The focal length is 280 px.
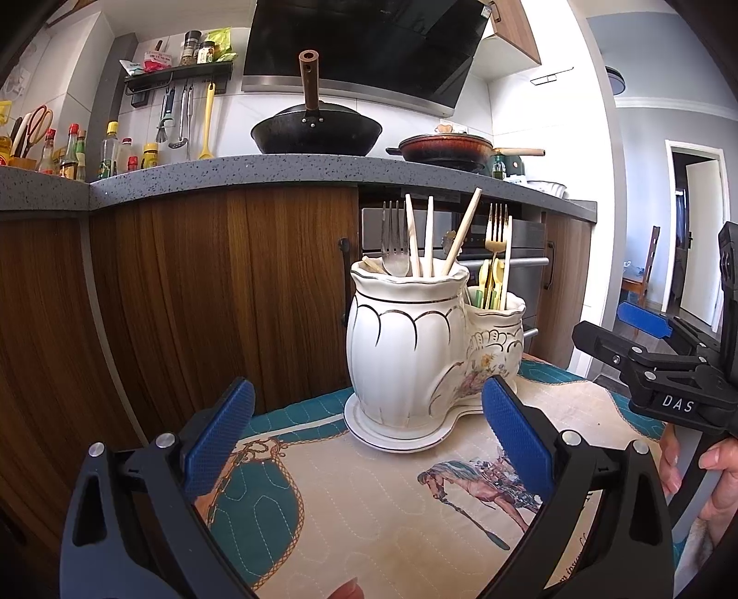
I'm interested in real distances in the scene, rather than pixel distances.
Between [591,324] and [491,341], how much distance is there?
3.64 inches

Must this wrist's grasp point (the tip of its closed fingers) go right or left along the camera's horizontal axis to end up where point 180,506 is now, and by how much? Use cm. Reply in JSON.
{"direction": "left", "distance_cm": 4.1}

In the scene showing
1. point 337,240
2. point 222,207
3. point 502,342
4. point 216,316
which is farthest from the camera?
point 337,240

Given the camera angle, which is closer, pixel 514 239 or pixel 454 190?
pixel 454 190

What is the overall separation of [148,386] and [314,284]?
1.170 ft

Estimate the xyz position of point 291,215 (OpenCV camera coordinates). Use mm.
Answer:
(-116, -136, 419)

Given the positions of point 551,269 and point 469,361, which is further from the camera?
point 551,269

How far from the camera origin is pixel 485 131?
1199mm

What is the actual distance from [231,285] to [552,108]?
4.714 feet

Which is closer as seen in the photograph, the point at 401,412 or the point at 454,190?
the point at 401,412

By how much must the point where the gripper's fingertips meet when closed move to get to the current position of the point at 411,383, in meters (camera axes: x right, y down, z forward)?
(0.031, 0.019, 0.051)

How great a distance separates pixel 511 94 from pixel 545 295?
1.095 m

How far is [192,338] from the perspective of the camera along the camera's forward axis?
1.305 feet

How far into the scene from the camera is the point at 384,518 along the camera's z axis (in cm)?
15.4

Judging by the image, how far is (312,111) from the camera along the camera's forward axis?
504 millimetres

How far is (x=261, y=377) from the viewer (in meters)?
0.466

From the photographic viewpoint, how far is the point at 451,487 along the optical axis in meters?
0.177

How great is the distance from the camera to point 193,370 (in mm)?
409

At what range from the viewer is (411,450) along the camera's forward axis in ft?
0.650

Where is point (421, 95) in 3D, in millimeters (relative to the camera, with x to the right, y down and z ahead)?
(235, -863, 938)

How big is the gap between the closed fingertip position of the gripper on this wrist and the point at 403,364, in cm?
5.4

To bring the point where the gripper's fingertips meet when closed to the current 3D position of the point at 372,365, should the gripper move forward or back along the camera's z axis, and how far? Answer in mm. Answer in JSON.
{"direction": "forward", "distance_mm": 57}

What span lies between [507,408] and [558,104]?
4.716 ft

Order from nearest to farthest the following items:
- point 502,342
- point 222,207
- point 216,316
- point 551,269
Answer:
point 502,342 → point 222,207 → point 216,316 → point 551,269

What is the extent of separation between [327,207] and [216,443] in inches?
16.43

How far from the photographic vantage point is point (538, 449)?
6.4 cm

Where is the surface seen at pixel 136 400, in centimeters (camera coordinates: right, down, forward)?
(-41.5, 17.8, 36.9)
